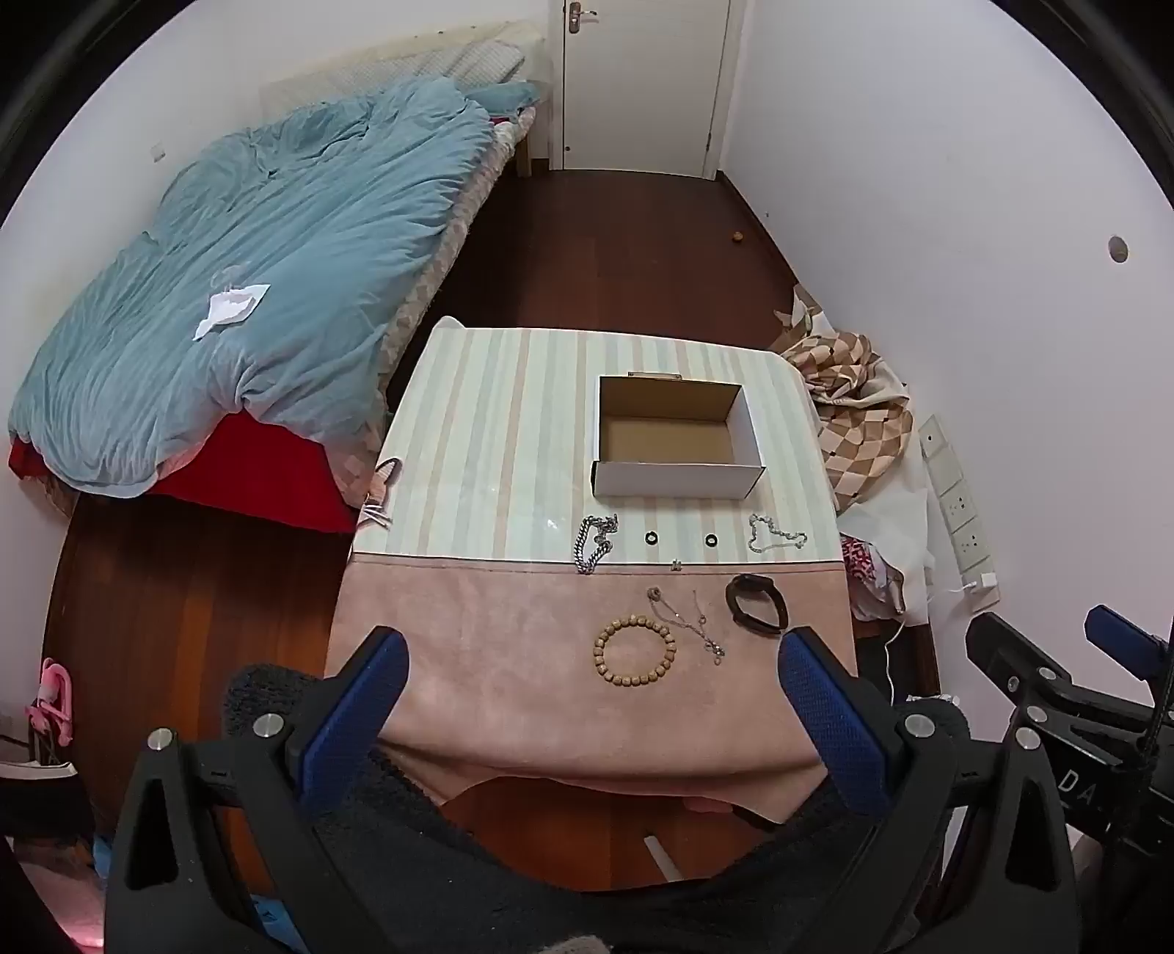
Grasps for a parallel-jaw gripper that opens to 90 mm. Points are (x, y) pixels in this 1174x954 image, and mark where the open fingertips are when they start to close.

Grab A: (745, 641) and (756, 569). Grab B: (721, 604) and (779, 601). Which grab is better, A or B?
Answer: A

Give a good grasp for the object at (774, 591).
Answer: [[751, 646], [759, 567]]

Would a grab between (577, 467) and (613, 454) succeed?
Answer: Yes

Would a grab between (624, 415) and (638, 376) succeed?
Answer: No

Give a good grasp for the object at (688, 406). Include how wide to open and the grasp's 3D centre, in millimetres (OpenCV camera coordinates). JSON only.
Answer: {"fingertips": [[577, 444], [613, 438]], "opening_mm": 41, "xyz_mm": [6, -63, 498]}

